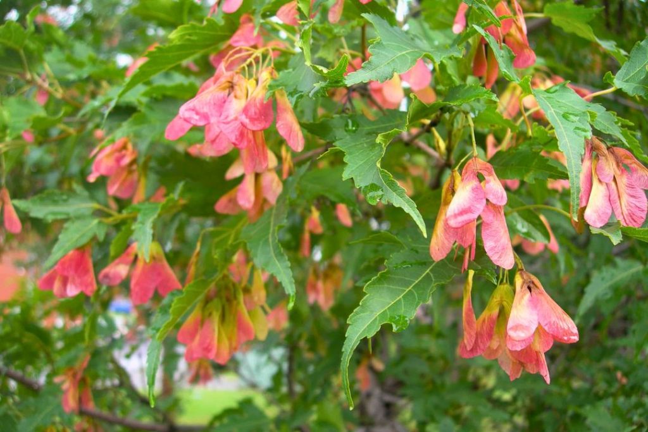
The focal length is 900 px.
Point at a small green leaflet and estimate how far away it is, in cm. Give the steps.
Position in the image: (392, 303)
Endpoints: (340, 367), (443, 260)
Size in pixels = √((443 − 340)² + (367 − 260)²) = 149 px
Actual size ≈ 4.7 cm
Depth = focal length × actual size / size in pixels = 900 × 4.7 / 149 = 28.4 cm
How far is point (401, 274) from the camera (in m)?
0.294
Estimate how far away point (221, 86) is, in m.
0.308
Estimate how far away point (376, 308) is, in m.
0.281
